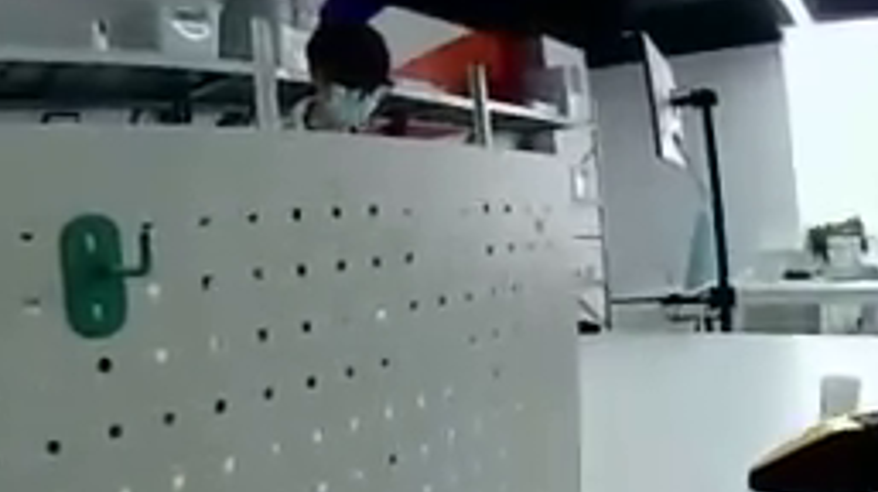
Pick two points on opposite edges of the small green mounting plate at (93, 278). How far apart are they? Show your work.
Real span ≈ 4.5 cm
Edge pixels: (105, 216), (105, 336)
Apparent span = 336 - 216 = 120 px
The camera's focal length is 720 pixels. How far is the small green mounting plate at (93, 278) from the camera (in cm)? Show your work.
Distance = focal length * real span / apparent span = 720 * 4.5 / 120 = 27.0 cm
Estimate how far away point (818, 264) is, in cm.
336.6
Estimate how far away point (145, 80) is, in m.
2.551
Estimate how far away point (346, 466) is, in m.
0.355
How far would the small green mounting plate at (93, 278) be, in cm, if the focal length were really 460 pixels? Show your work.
Distance = focal length * real span / apparent span = 460 * 4.5 / 120 = 17.2 cm
